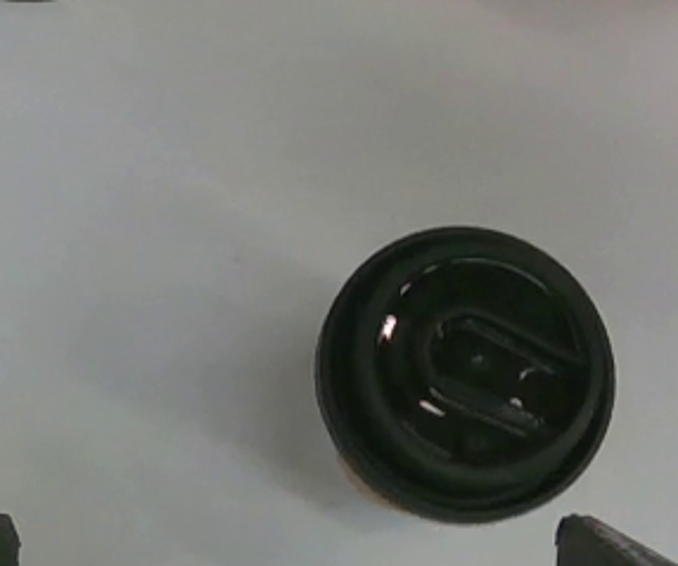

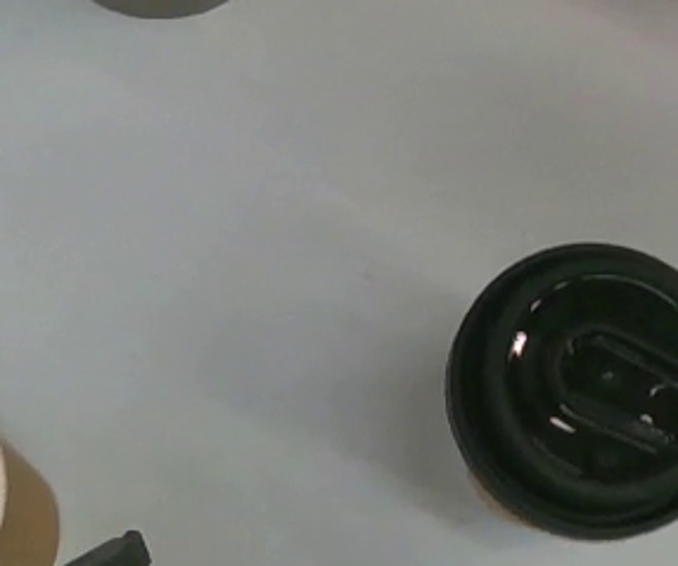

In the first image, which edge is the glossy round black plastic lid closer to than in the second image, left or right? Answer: left
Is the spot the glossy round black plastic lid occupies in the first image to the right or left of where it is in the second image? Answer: left
